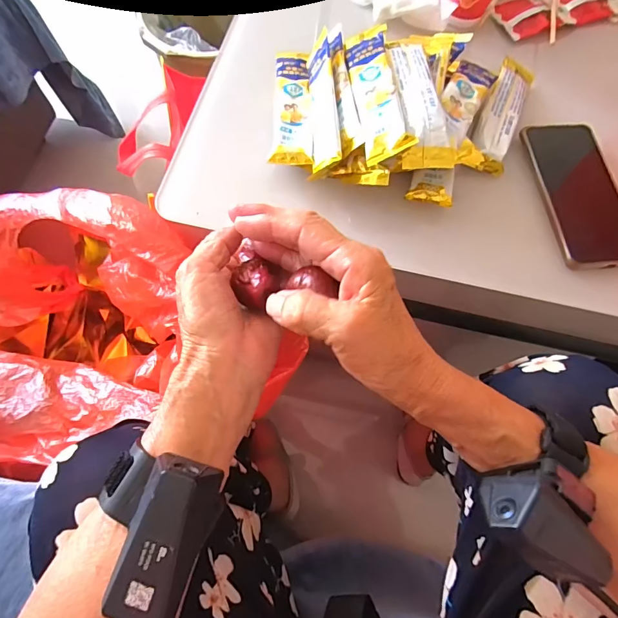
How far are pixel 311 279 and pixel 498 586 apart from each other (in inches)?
10.50

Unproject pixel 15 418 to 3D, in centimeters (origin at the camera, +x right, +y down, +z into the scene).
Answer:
(-30.9, 11.5, 41.1)

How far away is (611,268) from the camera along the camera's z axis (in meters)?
0.36

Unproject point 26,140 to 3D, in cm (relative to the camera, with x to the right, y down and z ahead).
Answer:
(-58.4, -34.9, 81.0)

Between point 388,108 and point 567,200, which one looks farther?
point 567,200

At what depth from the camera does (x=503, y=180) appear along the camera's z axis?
40.2 cm

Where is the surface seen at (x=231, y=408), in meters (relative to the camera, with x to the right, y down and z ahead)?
(-0.045, 0.058, 0.230)

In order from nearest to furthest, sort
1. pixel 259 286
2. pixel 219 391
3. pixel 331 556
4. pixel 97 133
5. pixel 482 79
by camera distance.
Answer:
pixel 219 391 < pixel 259 286 < pixel 482 79 < pixel 331 556 < pixel 97 133

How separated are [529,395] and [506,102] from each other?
0.32 meters

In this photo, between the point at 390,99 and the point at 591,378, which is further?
the point at 390,99

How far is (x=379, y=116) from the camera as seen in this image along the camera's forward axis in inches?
13.34

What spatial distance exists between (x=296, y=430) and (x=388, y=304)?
3.686 feet

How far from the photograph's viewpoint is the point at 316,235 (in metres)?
0.22

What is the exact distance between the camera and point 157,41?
66.9 cm

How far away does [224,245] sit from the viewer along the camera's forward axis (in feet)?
0.85

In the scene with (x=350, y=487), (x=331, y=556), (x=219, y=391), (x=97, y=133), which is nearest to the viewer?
(x=219, y=391)

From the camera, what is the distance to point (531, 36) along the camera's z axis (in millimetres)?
475

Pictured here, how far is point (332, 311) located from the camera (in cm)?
20.4

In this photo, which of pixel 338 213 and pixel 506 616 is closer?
pixel 506 616

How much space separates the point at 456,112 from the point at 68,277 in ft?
2.04

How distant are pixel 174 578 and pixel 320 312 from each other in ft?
0.45

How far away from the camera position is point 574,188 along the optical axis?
45.6cm

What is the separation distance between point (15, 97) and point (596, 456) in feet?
2.97
